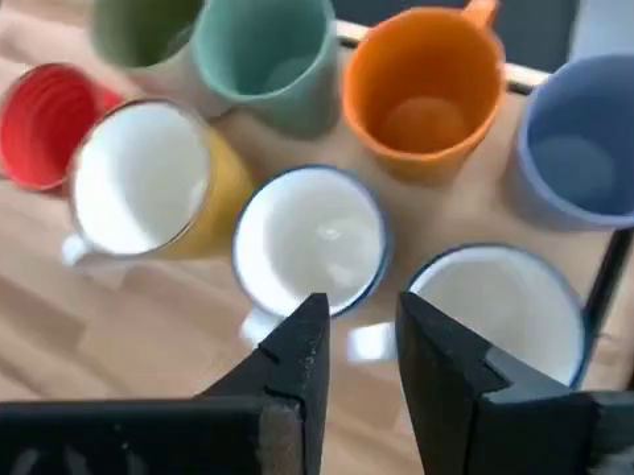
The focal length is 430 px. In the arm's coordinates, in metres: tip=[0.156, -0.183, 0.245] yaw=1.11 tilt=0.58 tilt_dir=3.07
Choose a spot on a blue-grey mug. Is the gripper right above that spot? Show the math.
Blue-grey mug: at (620, 151)
Going straight down, the gripper lands at: (410, 313)
Error right in the picture ≈ 0.135 m
Error up in the picture ≈ 0.101 m
Picture right, in the arm's axes = (cos(yaw), sin(yaw)) = (cos(1.11), sin(1.11)) = (0.445, 0.896)
Picture up, in the arm's axes = (-sin(yaw), cos(yaw)) = (-0.896, 0.445)
Move = error right × picture right + error up × picture up = 0.135 × (0.445, 0.896) + 0.101 × (-0.896, 0.445) = (-0.030, 0.166) m
Target = tip + move = (0.156, -0.183) + (-0.030, 0.166) = (0.126, -0.017) m
Distance to move = √((-0.030)² + 0.166²) = 0.169 m
Lined up (within 0.02 m)? 0.169 ≥ 0.02, so no
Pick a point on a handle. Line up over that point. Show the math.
Handle: at (260, 322)
Going straight down, the gripper lands at: (410, 313)
Error right in the picture ≈ -0.075 m
Error up in the picture ≈ -0.005 m
Picture right, in the arm's axes = (cos(yaw), sin(yaw)) = (cos(1.11), sin(1.11)) = (0.445, 0.896)
Picture up, in the arm's axes = (-sin(yaw), cos(yaw)) = (-0.896, 0.445)
Move = error right × picture right + error up × picture up = -0.075 × (0.445, 0.896) + (-0.005) × (-0.896, 0.445) = (-0.029, -0.069) m
Target = tip + move = (0.156, -0.183) + (-0.029, -0.069) = (0.127, -0.252) m
Distance to move = √((-0.029)² + (-0.069)²) = 0.075 m
Lined up already (within 0.02 m)? 0.075 ≥ 0.02, so no
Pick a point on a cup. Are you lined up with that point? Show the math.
Cup: at (264, 40)
Going straight down, the gripper lands at: (410, 313)
Error right in the picture ≈ -0.092 m
Error up in the picture ≈ 0.192 m
Picture right, in the arm's axes = (cos(yaw), sin(yaw)) = (cos(1.11), sin(1.11)) = (0.445, 0.896)
Picture up, in the arm's axes = (-sin(yaw), cos(yaw)) = (-0.896, 0.445)
Move = error right × picture right + error up × picture up = -0.092 × (0.445, 0.896) + 0.192 × (-0.896, 0.445) = (-0.213, 0.003) m
Target = tip + move = (0.156, -0.183) + (-0.213, 0.003) = (-0.057, -0.180) m
Distance to move = √((-0.213)² + 0.003²) = 0.213 m
Lined up (within 0.02 m)? 0.213 ≥ 0.02, so no
